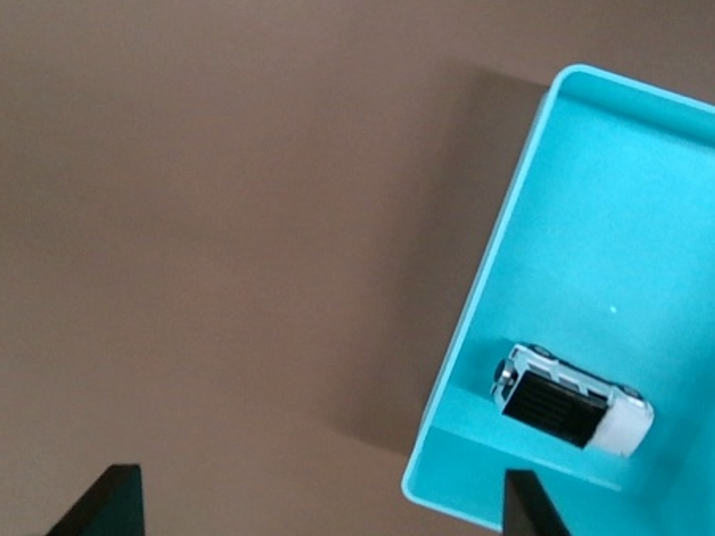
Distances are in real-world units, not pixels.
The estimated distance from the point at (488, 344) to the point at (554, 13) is 0.264m.
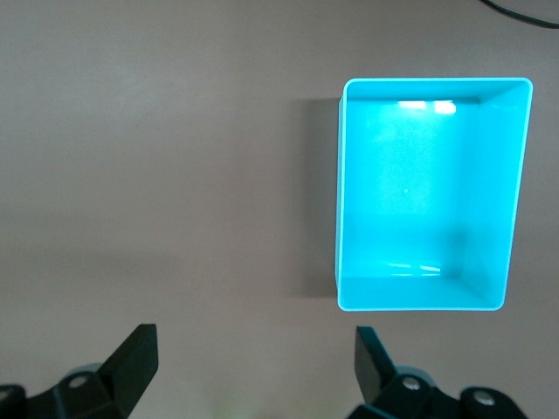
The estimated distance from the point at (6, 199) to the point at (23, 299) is 0.183m.
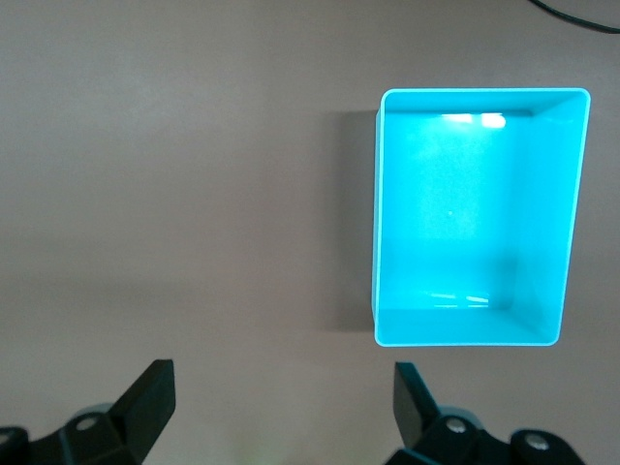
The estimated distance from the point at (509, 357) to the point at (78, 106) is 0.757m.
